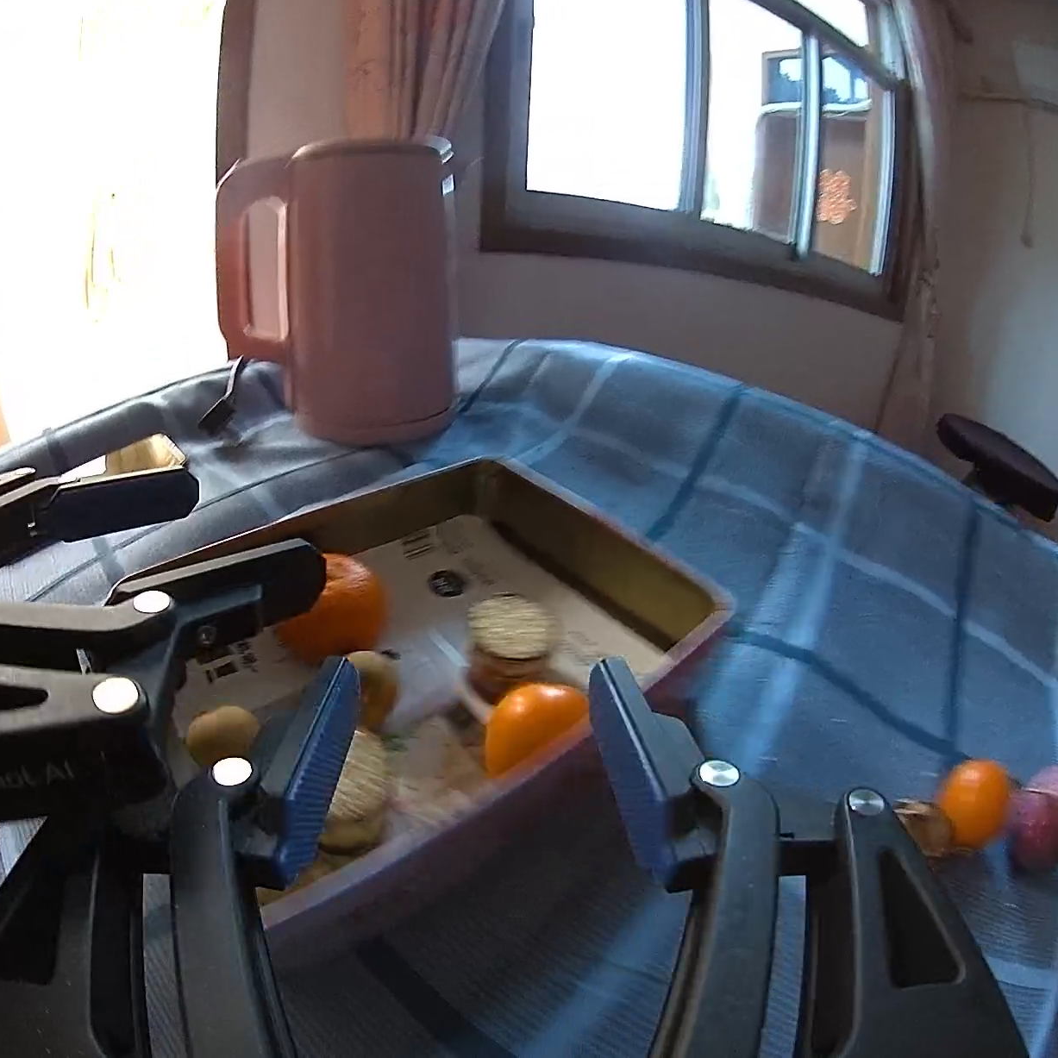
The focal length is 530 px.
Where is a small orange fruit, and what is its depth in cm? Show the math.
Position in the image: (347, 620)
Edges: (308, 661), (370, 570)
Span in pixels = √((370 - 308)² + (661 - 570)²) = 110 px
True span ≈ 4.4 cm
Depth = focal length × true span / span in pixels = 530 × 4.4 / 110 = 21.2 cm
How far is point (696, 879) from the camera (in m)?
0.060
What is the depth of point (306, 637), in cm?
19.2
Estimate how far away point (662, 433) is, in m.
0.354
